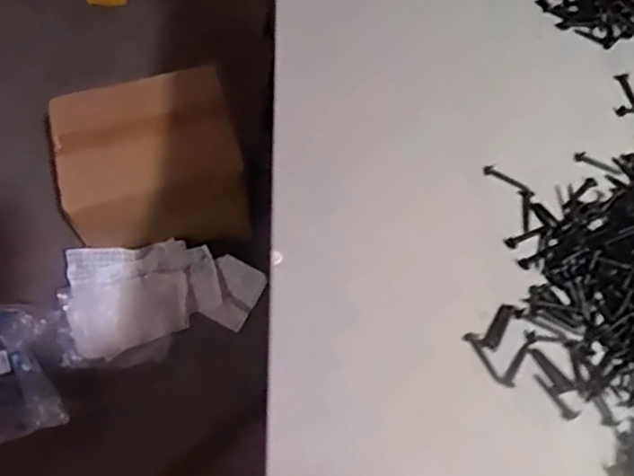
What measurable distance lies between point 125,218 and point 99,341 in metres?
0.24

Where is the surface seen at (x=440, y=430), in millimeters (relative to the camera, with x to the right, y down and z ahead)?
(70, 109, 377)

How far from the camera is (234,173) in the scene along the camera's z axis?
1176 millimetres

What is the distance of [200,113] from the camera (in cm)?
120.8

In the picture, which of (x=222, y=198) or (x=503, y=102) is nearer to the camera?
(x=503, y=102)

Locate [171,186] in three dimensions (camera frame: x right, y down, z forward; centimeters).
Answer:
(-25.5, -9.1, 117.2)

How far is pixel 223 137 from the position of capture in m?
1.17

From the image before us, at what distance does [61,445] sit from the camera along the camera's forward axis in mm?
1155

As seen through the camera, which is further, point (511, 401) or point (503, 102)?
point (503, 102)

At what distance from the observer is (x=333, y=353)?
40.0 centimetres

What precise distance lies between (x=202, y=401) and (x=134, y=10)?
998 millimetres

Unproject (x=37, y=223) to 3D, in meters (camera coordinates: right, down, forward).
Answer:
(-0.591, -0.031, 1.409)

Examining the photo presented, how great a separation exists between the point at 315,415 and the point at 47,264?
4.083 feet

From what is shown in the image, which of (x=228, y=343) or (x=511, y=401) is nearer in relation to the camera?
(x=511, y=401)

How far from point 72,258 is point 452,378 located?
1001mm

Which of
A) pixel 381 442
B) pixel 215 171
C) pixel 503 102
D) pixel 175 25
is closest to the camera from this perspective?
pixel 381 442

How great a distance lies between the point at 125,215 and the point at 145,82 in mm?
251

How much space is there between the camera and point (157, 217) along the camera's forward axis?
122.9 cm

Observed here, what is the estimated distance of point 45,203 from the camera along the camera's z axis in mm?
1395

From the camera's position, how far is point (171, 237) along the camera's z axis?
128.9 centimetres

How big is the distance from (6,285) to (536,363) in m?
1.38

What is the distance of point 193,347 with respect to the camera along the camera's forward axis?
1.25 metres

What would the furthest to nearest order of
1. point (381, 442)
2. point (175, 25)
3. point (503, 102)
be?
point (175, 25)
point (503, 102)
point (381, 442)
